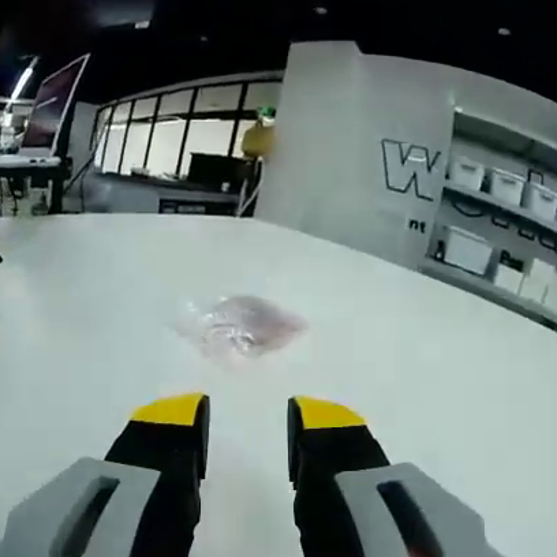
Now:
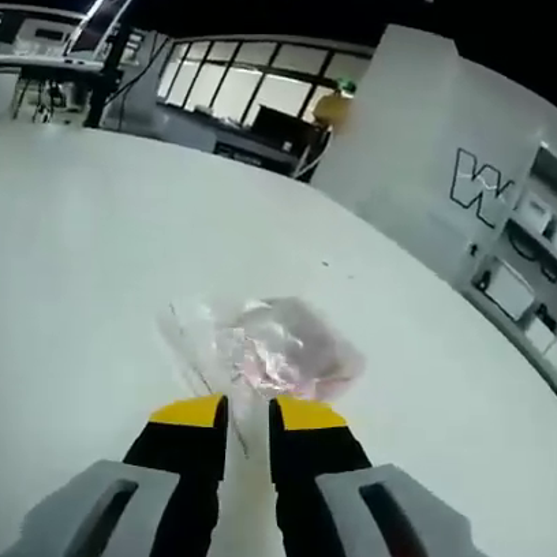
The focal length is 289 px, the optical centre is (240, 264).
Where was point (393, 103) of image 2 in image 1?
[312, 117]
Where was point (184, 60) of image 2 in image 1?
[111, 125]
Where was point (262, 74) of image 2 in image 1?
[186, 121]
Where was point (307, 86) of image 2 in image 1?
[230, 123]
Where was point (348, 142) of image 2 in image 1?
[280, 167]
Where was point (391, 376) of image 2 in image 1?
[331, 328]
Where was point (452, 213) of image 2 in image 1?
[393, 201]
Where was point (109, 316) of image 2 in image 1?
[139, 326]
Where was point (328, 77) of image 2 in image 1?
[247, 108]
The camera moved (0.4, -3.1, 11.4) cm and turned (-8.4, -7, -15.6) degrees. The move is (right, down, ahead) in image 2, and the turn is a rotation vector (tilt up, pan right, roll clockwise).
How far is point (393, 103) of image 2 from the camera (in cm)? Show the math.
Match in image 1: (312, 117)
Lens distortion: too large to triangulate
Depth ≈ 208.9 cm
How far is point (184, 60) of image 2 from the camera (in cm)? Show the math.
Match in image 1: (111, 125)
Lens distortion: too large to triangulate
Depth ≈ 471.1 cm
